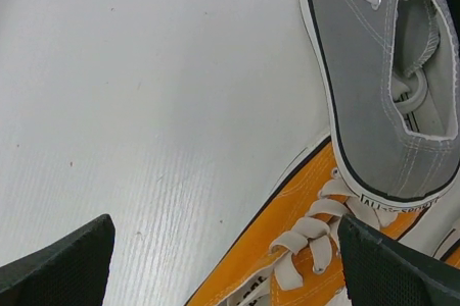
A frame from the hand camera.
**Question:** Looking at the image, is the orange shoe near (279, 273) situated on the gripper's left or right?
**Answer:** That's right.

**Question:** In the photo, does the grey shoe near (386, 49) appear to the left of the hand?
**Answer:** No

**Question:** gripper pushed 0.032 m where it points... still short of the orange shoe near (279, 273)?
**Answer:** No

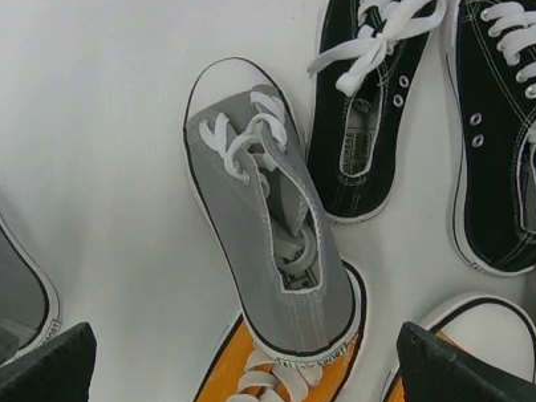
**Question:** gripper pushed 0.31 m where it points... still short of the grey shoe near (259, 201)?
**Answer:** No

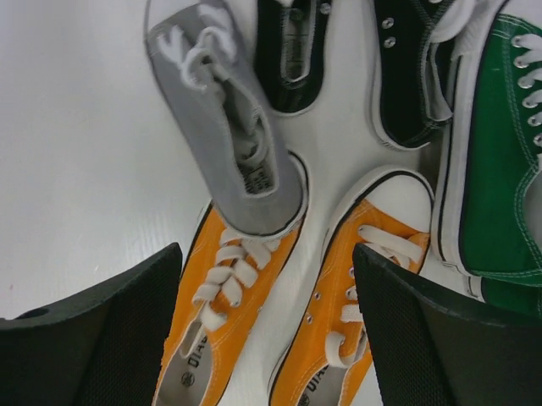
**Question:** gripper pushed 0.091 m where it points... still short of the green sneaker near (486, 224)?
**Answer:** No

